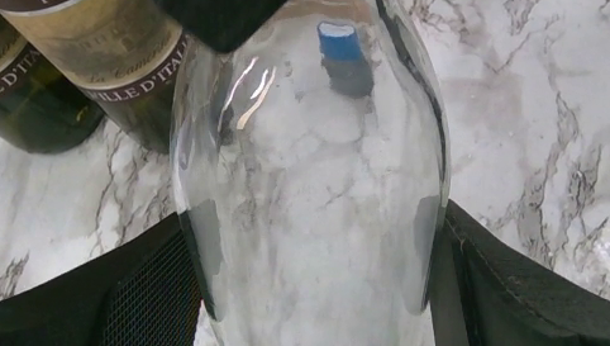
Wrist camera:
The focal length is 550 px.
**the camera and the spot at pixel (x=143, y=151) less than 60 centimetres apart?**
Yes.

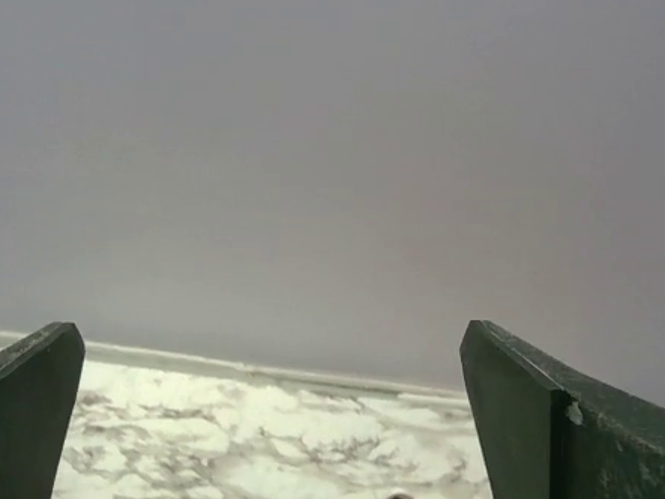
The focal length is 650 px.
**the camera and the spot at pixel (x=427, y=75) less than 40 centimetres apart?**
No.

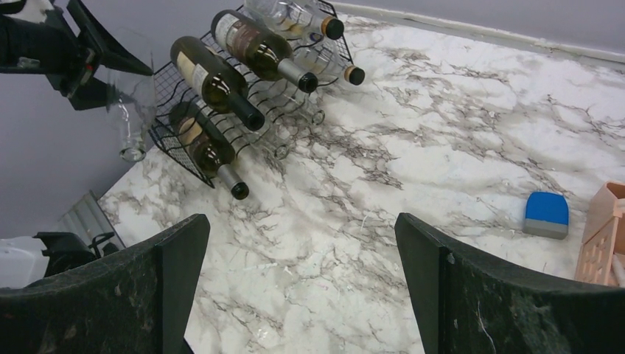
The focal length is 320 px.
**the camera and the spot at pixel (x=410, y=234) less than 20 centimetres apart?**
Yes.

